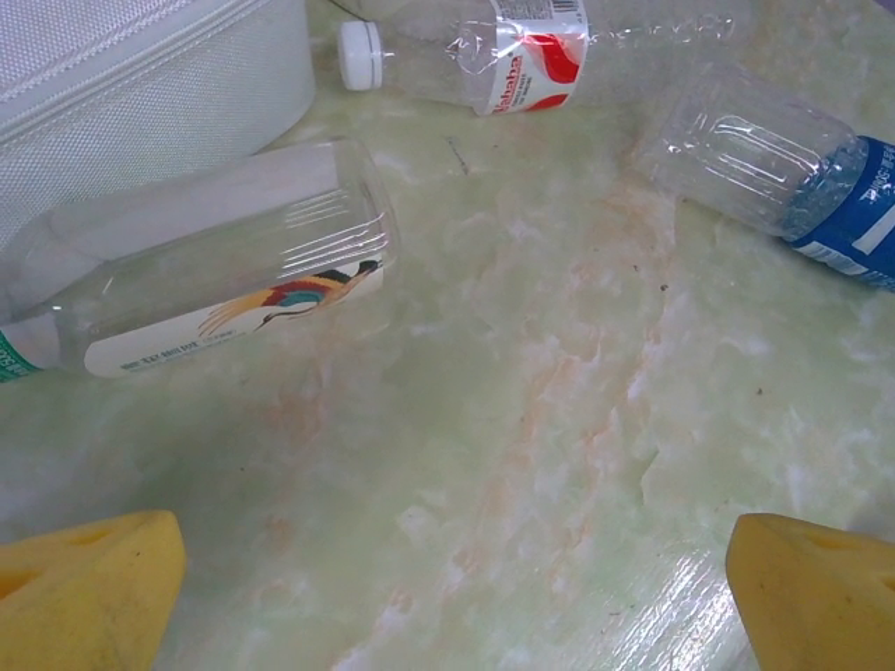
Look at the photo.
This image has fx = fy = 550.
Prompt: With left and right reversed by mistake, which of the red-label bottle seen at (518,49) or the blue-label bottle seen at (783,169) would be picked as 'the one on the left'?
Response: the blue-label bottle

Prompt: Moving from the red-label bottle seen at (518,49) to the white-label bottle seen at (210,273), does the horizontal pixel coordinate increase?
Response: no

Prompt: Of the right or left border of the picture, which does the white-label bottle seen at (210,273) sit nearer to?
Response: left

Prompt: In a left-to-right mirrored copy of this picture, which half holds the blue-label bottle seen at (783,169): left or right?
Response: left

